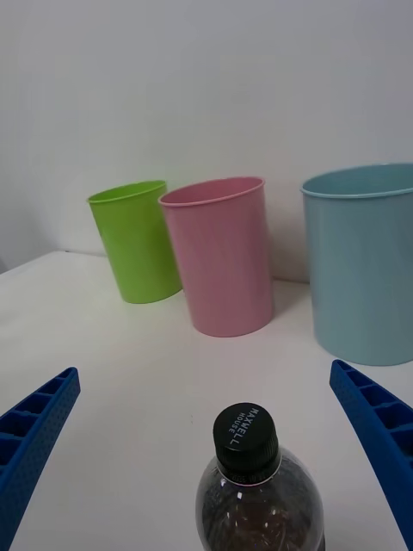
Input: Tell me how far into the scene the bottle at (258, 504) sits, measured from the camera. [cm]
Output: about 15.9 centimetres
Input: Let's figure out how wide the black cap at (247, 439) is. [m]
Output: about 0.029 metres
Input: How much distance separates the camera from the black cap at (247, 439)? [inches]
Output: about 6.0 inches
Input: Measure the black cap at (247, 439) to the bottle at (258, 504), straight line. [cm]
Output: about 3.6 centimetres
